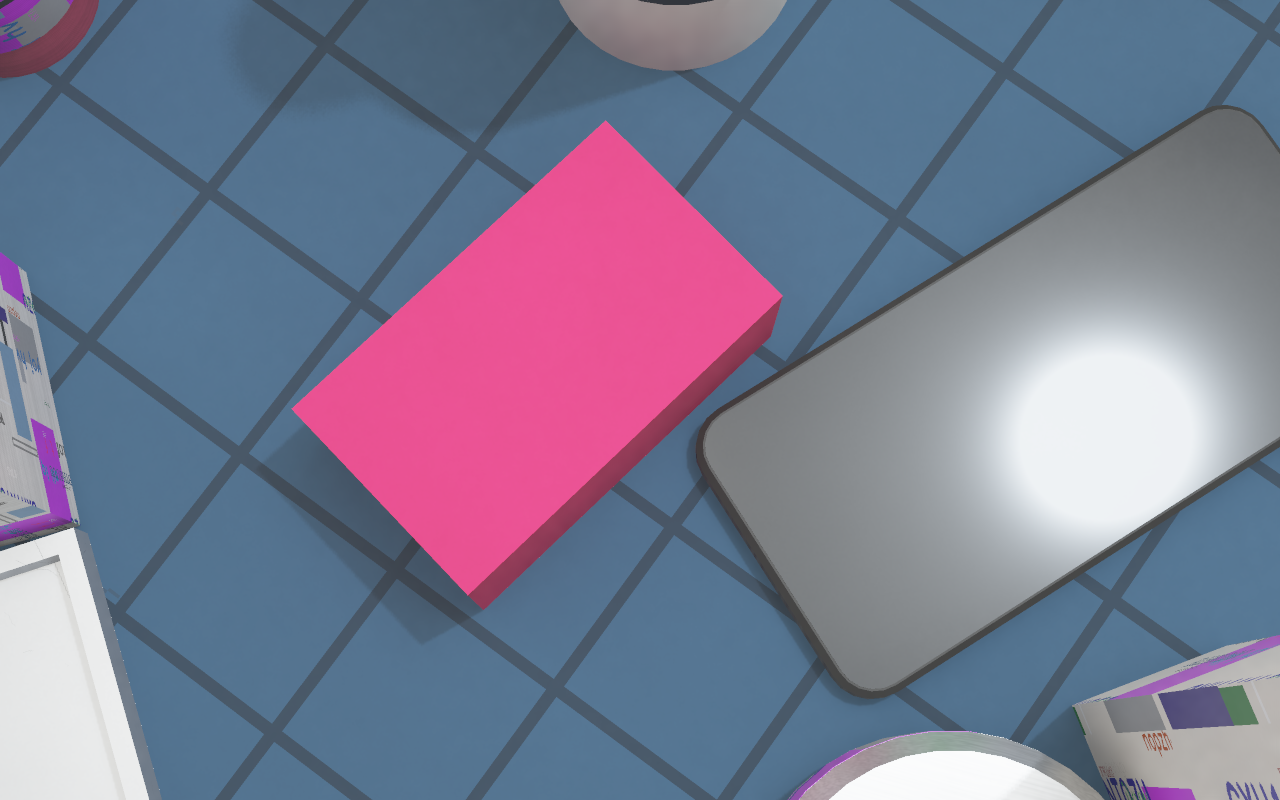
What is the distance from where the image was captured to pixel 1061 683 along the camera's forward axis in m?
0.425

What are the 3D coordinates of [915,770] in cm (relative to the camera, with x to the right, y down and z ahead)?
(5.6, 7.6, 38.8)

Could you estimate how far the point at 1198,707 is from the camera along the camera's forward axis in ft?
1.085

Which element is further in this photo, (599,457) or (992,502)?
(992,502)

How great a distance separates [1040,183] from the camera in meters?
0.447

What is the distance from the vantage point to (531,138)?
0.450 meters

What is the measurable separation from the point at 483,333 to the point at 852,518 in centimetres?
9.3

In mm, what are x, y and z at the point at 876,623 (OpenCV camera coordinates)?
(52, 50, 420)

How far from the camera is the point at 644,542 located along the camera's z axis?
432 mm

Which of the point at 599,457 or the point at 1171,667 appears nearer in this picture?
the point at 599,457

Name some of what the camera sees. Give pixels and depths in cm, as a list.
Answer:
- phone (1017, 409): 42.9 cm

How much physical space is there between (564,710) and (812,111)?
0.499ft

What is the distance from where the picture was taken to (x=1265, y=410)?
0.429 m

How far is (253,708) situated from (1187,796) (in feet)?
0.661

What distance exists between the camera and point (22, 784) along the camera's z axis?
419mm

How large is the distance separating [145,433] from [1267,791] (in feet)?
0.844

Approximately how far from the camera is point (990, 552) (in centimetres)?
42.3

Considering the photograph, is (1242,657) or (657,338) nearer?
(1242,657)
